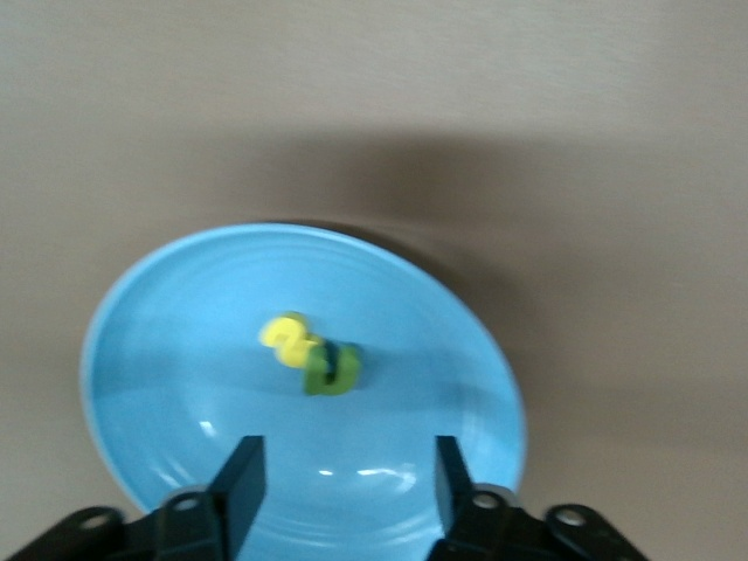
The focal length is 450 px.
Distance of the round medium-blue plate at (177, 409) from the gripper fingertips in centimetres? Format: JSON Answer: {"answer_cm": 10.7}
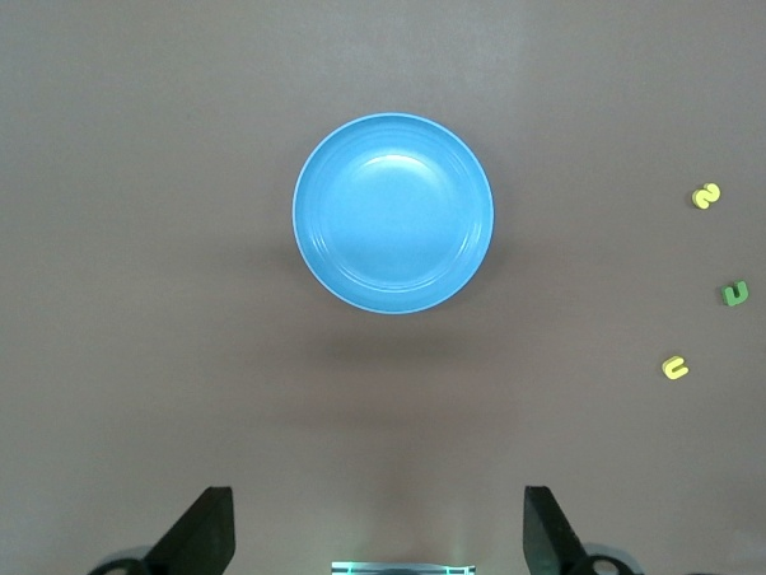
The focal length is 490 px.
Distance of the blue plate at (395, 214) from the gripper fingertips in centimetres? Format: JSON Answer: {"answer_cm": 37.4}
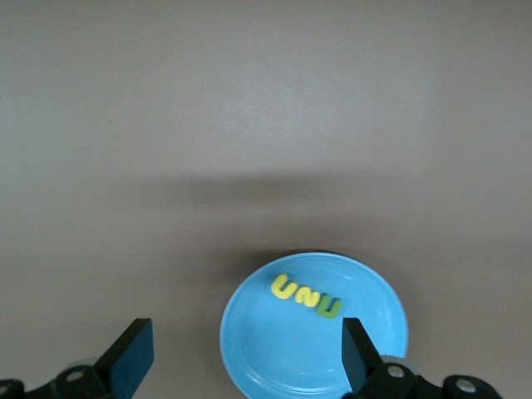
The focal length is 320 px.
Distance of the blue plate at (274, 358) from the gripper fingertips in centimetres? Format: JSON Answer: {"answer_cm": 22.8}
